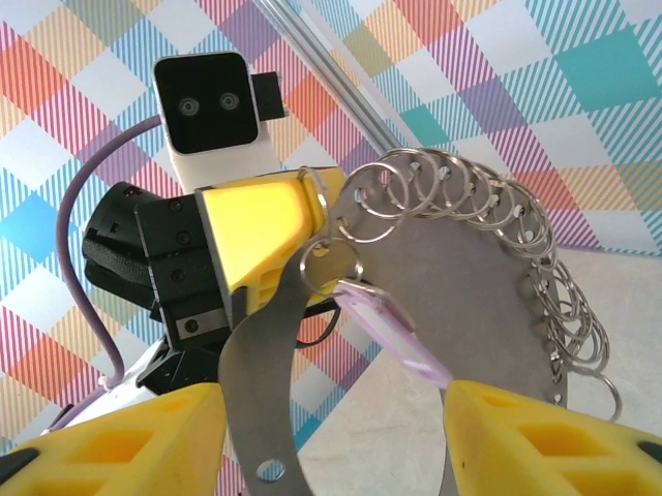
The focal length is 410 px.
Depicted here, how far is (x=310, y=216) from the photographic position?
0.378 feet

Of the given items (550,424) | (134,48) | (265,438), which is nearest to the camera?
(550,424)

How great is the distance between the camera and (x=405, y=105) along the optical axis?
30.12 inches

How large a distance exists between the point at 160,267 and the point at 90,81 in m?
0.678

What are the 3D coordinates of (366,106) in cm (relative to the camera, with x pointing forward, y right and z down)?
(84.9, 8.5, -29.8)

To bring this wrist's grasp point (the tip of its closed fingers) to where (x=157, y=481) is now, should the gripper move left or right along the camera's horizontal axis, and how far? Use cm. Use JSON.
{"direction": "left", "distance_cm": 2.7}

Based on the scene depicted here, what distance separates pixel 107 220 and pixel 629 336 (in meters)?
0.627

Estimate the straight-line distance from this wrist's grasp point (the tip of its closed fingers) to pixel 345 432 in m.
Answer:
0.754

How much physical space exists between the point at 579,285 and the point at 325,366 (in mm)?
524

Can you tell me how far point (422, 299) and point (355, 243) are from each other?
2.5 cm

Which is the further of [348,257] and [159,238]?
[159,238]

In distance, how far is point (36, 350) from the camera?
700mm

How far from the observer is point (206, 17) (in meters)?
0.743

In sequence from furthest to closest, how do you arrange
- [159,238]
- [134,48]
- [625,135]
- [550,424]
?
[134,48] > [625,135] > [159,238] > [550,424]

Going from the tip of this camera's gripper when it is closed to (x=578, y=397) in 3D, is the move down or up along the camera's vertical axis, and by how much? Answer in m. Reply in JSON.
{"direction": "down", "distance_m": 0.159}

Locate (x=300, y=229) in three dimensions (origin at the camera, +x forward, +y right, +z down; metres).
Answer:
(0.115, -0.007, -0.006)

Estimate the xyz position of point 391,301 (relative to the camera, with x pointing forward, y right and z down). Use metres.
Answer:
(0.113, 0.018, 0.014)

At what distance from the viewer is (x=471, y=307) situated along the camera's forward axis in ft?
0.392

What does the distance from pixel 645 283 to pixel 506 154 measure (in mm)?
279

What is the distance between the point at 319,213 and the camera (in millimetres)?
114

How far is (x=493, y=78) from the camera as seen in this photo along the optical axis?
1.881 ft

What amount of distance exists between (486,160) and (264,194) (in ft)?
2.275

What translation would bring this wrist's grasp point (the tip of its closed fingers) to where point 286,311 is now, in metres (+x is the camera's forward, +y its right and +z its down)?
(0.024, -0.013, -0.017)

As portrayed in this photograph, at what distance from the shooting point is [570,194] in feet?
2.110

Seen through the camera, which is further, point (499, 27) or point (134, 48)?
point (134, 48)

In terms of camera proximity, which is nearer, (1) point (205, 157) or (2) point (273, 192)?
(2) point (273, 192)

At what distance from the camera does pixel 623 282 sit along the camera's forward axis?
1.971 feet
